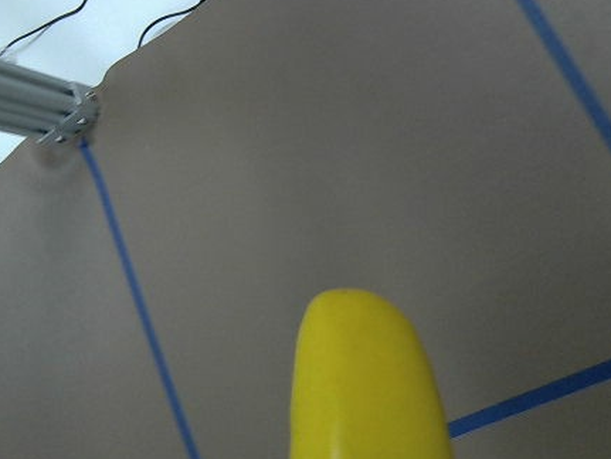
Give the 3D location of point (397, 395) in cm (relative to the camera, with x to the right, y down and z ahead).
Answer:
(2.1, 3.8, 15.2)

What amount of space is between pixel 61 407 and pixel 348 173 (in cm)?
37.0

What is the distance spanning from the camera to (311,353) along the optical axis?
169 millimetres

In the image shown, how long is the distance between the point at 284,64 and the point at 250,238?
0.477 feet

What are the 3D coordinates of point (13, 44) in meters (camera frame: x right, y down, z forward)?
(-0.397, -0.251, 0.880)

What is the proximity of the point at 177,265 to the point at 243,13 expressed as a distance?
225 mm

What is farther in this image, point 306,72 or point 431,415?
point 306,72

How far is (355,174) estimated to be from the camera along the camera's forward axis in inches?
19.41

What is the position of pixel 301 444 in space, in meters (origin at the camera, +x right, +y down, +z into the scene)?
(-0.001, 0.048, 0.149)

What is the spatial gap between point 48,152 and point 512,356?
0.49 metres

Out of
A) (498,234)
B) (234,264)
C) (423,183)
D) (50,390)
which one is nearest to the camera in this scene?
(498,234)

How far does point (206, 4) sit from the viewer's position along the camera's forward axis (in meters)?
0.58

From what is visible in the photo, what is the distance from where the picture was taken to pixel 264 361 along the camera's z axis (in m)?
0.52

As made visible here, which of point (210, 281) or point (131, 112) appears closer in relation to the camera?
point (210, 281)

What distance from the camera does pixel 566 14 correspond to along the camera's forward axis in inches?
16.53

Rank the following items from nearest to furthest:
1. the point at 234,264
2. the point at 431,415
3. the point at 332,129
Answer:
1. the point at 431,415
2. the point at 332,129
3. the point at 234,264

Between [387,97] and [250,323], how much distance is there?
210mm

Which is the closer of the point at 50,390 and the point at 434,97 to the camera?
the point at 434,97

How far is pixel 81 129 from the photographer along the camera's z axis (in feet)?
2.10

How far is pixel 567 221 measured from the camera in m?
0.41

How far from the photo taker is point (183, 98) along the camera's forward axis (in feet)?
1.90

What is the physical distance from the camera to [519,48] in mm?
435

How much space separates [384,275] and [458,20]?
0.19m
